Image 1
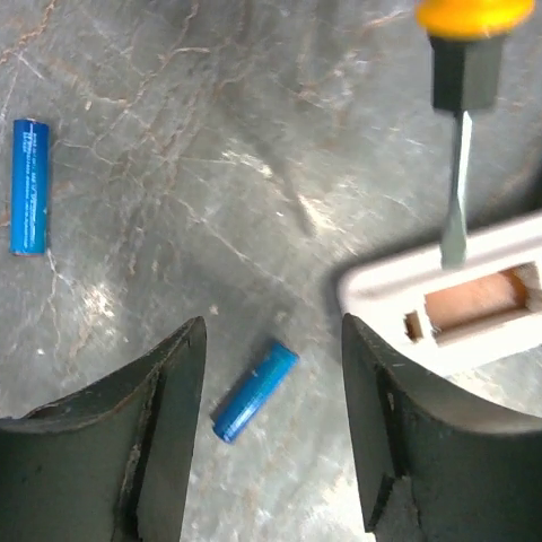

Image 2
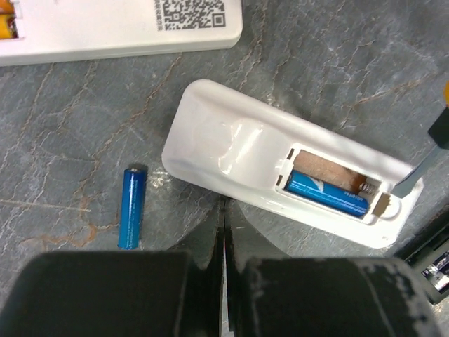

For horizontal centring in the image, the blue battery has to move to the left.
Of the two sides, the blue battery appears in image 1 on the left.
